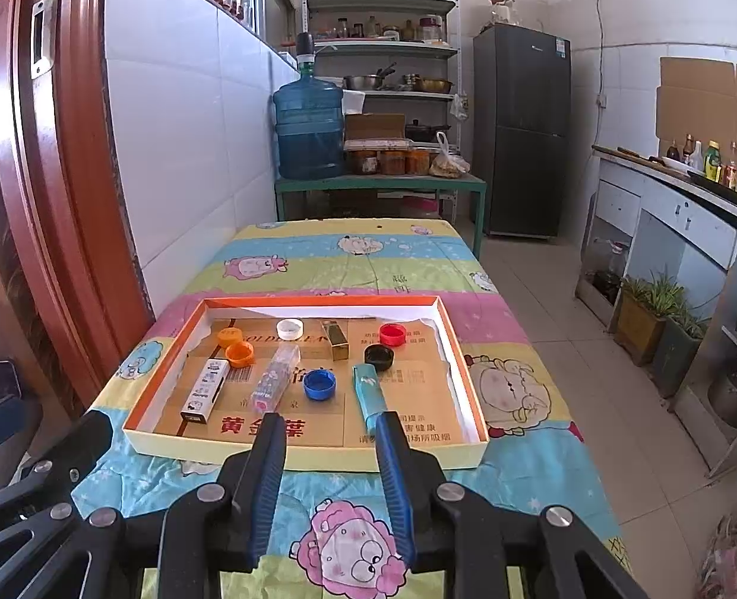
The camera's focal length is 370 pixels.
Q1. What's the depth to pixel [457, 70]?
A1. Roughly 6.8 ft

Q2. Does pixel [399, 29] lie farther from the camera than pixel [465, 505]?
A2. Yes

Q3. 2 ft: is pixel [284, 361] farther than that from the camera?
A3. No

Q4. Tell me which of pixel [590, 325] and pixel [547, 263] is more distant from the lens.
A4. Pixel [547, 263]

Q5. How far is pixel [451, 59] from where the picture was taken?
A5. Roughly 7.0 ft

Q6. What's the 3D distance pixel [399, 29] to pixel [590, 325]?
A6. Roughly 7.4 ft

